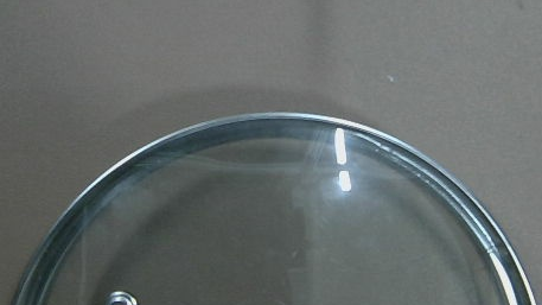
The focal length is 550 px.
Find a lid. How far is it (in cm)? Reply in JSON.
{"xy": [263, 236], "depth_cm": 19.0}
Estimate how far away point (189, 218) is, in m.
0.190
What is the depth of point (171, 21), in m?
0.189
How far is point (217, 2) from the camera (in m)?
0.189
